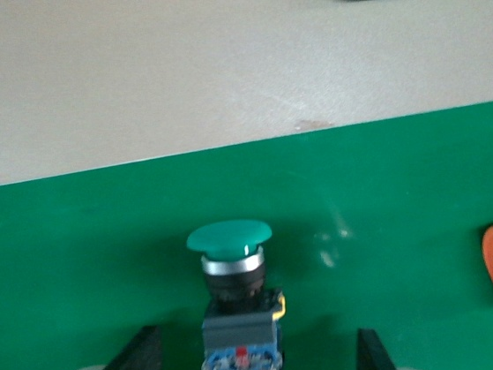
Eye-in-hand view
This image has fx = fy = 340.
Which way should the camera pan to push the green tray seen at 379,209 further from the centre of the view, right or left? left
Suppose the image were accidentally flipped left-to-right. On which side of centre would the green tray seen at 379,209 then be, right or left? left
